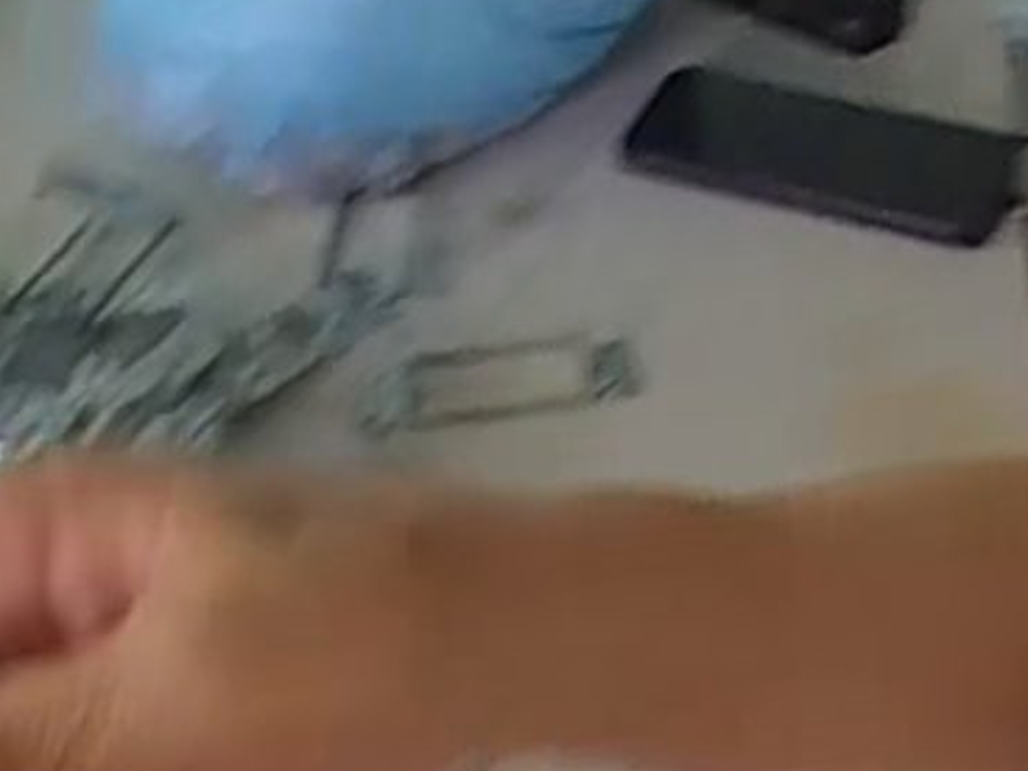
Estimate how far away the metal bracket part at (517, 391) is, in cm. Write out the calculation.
Endpoints: (361, 400), (643, 369)
Real size: about 11.1 cm
Size in pixels = sqrt((643 - 361)^2 + (400 - 369)^2) = 284 px
Focal length: about 1620 px
Distance from the camera = focal length * real size / size in pixels = 1620 * 11.1 / 284 = 63.3 cm
